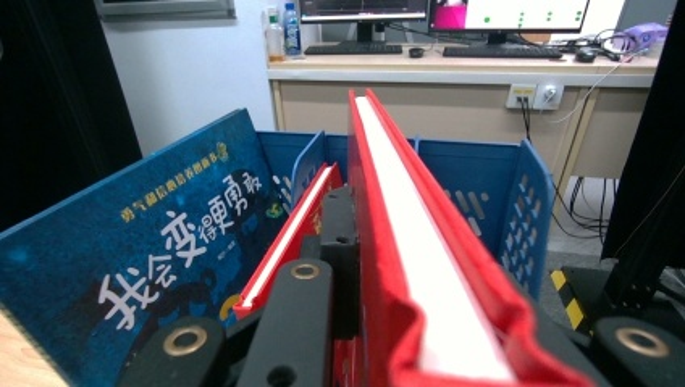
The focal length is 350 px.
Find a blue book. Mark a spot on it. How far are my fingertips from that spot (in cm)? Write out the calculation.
Where the fingertips would meet: pixel (369, 214), depth ≈ 11.2 cm
Blue book: pixel (139, 255), depth ≈ 20.7 cm
Forward = object depth - fingertip depth = 20.7 - 11.2 = 9.5 cm
Right of the fingertips ≈ -12.9 cm
Down from the fingertips ≈ 3.0 cm
Straight-line distance = sqrt(forward^2 + right^2 + down^2) = sqrt(9.5^2 + (-12.9)^2 + 3.0^2) = 16.3 cm
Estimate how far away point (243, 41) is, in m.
1.389
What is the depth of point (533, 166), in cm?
24.2
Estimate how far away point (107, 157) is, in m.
1.491
